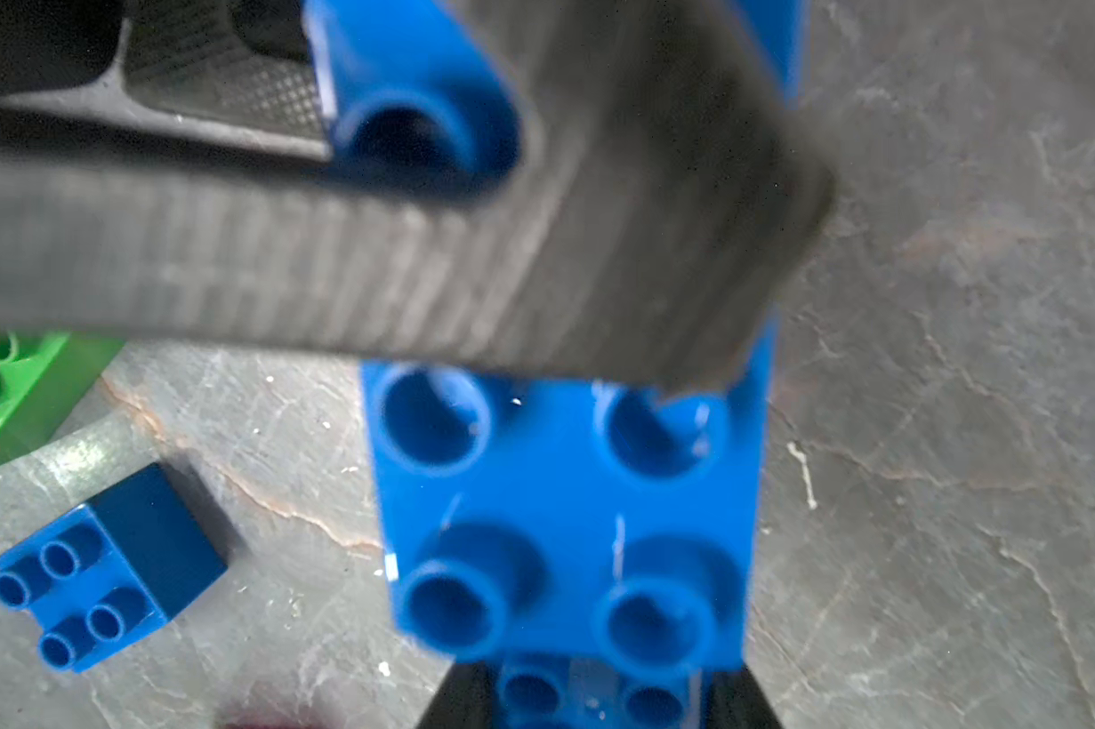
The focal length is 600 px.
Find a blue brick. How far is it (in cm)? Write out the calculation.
Pixel: (124, 562)
Opposite edges: (67, 514), (145, 636)
Size in pixels = sqrt((145 - 67)^2 + (636 - 514)^2) = 145 px
Physical size: about 3.1 cm
Depth = focal length * physical size / size in pixels = 600 * 3.1 / 145 = 12.8 cm
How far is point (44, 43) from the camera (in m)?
0.07
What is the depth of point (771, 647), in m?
0.14
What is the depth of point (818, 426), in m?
0.13
